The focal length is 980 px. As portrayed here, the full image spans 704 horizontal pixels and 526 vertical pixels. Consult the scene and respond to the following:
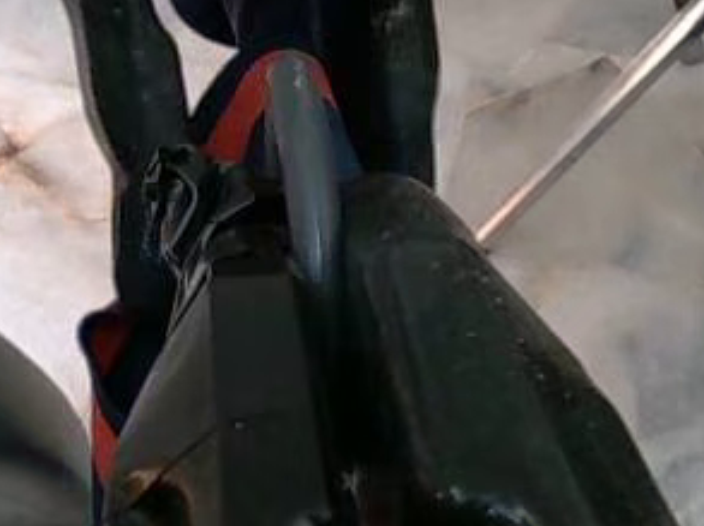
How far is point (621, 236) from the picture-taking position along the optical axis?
3.480 feet

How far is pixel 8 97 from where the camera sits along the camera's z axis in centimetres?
107.5

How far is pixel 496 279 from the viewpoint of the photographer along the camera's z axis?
0.243ft

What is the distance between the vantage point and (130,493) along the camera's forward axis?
0.231ft

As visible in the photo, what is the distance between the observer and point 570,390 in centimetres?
7.0

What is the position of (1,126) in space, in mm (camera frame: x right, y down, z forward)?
(-393, -154, 1051)

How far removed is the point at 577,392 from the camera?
0.071 metres

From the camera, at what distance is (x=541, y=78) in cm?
120.4

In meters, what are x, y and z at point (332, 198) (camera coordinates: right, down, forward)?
(-0.002, -0.005, 0.083)

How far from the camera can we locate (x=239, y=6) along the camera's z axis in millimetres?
194

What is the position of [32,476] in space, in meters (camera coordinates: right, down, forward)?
(-0.137, 0.092, 0.405)

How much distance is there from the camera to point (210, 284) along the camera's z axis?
0.074m
